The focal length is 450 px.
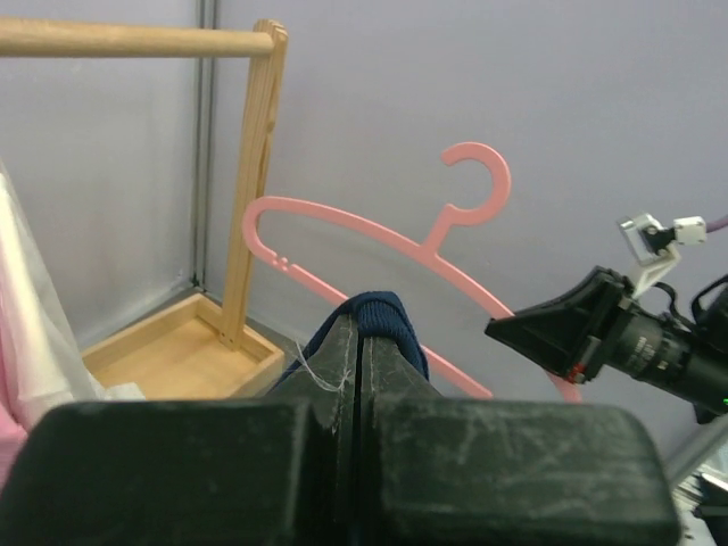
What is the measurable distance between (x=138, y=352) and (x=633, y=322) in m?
0.782

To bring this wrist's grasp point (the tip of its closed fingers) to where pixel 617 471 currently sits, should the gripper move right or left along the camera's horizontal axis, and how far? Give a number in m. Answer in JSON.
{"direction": "right", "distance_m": 0.020}

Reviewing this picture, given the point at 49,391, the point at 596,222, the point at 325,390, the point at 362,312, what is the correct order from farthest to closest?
the point at 596,222 > the point at 49,391 > the point at 362,312 > the point at 325,390

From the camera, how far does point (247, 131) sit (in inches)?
24.65

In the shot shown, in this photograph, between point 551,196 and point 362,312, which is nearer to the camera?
point 362,312

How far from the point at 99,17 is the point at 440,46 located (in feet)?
1.571

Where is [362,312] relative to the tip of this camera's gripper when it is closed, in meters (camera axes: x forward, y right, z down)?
(-0.023, 0.002, -0.006)

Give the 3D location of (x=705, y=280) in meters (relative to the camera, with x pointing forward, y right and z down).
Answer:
(0.617, 0.478, 0.007)

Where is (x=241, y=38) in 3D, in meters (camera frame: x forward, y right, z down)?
(0.513, -0.142, -0.275)

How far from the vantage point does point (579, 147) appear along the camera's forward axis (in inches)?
24.74

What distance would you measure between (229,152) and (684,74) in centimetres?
74.5

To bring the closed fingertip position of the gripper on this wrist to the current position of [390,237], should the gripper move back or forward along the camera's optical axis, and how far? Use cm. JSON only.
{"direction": "forward", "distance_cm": 31.1}

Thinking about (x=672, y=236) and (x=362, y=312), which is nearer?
(x=362, y=312)

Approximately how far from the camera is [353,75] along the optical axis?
2.356 ft

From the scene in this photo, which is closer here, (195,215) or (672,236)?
(672,236)

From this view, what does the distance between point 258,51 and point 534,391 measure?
0.722 m

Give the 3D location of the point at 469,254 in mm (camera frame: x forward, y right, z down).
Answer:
(764, 180, -36)

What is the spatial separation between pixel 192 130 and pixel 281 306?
40.6 centimetres

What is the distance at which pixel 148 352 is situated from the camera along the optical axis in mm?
816

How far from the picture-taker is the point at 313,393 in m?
0.083

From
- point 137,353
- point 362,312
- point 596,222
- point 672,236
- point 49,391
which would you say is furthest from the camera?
point 137,353

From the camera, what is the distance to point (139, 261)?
0.875m

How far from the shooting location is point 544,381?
2.659ft

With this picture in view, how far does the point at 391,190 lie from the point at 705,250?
0.466 metres

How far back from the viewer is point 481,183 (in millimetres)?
706

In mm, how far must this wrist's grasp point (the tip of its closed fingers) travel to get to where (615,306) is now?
309

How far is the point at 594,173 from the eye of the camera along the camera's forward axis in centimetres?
63.4
